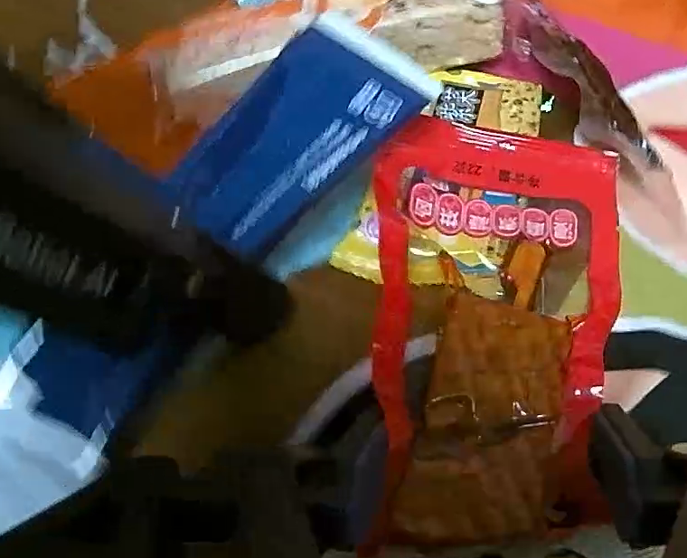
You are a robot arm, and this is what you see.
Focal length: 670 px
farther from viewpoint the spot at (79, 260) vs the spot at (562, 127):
The spot at (562, 127)
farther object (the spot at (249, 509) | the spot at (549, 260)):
The spot at (549, 260)
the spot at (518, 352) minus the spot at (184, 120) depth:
-6.7 centimeters
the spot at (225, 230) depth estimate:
16.6 centimeters
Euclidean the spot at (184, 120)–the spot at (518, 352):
14.3 centimeters
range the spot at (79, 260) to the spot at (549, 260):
12.8 centimeters
